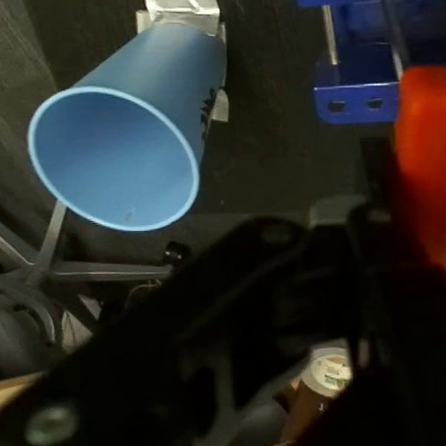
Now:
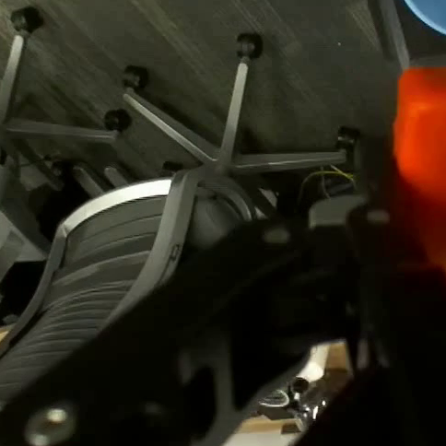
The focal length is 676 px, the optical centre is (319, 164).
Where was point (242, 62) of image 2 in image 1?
hidden
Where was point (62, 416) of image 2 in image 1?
on the gripper
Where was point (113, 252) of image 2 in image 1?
out of view
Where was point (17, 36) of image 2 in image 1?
out of view
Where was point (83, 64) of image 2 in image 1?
out of view
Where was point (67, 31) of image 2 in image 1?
out of view
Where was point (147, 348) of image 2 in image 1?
on the gripper
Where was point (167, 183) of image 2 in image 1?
out of view
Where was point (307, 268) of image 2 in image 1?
on the gripper
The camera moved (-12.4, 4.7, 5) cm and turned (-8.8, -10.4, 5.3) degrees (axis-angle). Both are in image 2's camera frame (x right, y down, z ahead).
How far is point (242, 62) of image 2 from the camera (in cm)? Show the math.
In image 1: hidden, so can't triangulate
Estimated depth: about 183.5 cm
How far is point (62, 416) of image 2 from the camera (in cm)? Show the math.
In image 1: it moves with the camera, so can't triangulate
Estimated depth: about 7.9 cm
